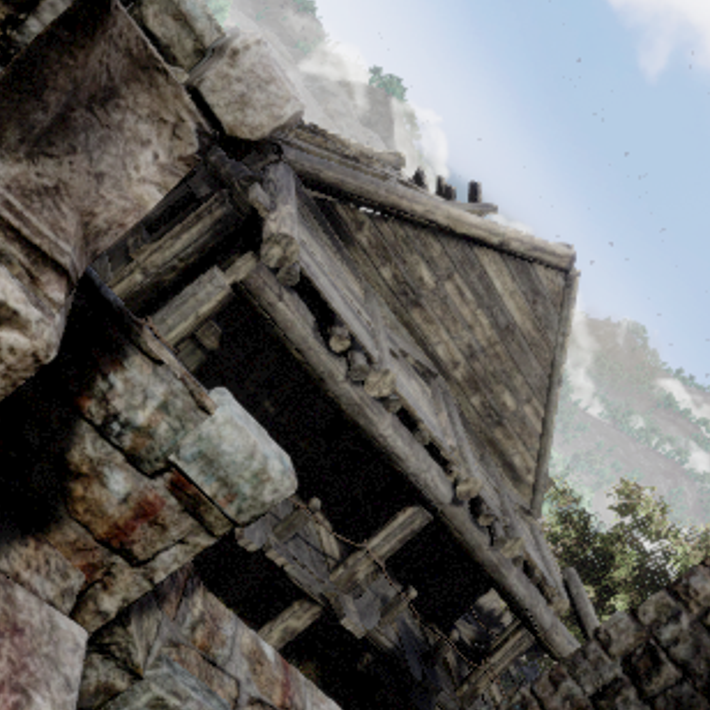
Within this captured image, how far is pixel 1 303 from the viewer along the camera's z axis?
165cm

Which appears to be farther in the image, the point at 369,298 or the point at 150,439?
the point at 369,298

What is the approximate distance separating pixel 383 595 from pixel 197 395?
1037cm

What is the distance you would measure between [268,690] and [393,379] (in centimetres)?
596

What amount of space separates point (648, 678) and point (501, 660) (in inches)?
337

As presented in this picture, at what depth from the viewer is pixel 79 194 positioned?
1901 millimetres

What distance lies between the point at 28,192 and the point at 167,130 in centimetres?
50

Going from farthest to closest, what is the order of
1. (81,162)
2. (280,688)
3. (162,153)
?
(280,688)
(162,153)
(81,162)

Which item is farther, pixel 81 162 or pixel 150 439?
pixel 150 439

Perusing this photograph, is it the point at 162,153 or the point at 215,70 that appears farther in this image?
the point at 215,70

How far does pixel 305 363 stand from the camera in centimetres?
933

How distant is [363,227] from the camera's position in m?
11.6

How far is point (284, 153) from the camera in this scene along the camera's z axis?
10823 millimetres

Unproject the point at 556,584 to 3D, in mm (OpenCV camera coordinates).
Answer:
(3823, 4352, 13223)

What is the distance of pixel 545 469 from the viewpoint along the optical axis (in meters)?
14.3

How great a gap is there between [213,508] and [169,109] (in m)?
1.48

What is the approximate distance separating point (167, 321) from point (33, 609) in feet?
20.8

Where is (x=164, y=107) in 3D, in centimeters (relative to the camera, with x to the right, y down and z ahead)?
(-50, -64, 215)

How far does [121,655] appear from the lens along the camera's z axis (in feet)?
11.1

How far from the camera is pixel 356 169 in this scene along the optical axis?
37.4 ft

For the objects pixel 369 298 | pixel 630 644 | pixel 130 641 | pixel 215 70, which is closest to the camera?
pixel 215 70

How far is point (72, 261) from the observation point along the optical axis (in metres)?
1.86

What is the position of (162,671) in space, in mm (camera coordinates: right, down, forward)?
(-954, 1582, 3513)
